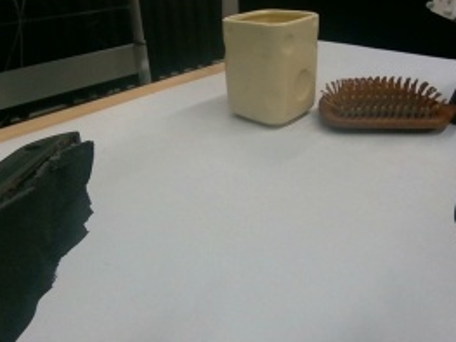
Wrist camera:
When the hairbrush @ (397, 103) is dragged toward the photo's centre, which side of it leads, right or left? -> left
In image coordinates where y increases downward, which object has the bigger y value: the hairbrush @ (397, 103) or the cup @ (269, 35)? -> the hairbrush
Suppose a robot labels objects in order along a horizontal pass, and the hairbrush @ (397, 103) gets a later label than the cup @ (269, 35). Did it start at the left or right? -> left
